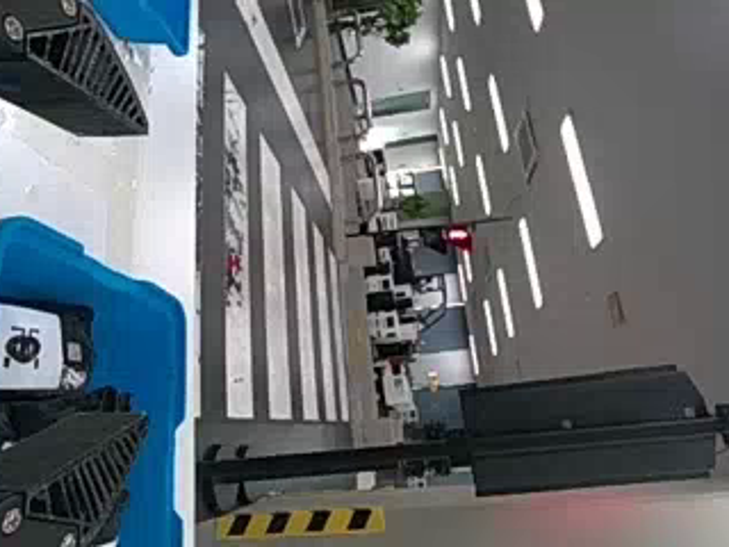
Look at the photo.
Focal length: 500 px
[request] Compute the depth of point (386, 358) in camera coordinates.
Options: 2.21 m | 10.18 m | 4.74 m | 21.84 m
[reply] 10.18 m
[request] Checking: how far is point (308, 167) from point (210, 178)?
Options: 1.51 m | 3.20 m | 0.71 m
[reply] 3.20 m
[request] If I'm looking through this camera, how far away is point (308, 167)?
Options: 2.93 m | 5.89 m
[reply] 5.89 m
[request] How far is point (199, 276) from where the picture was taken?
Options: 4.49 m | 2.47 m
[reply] 2.47 m
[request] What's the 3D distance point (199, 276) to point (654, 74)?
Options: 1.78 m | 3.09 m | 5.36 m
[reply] 3.09 m
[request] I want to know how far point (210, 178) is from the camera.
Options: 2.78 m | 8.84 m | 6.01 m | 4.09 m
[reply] 2.78 m
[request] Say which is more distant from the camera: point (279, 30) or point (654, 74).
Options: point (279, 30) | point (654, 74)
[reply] point (279, 30)
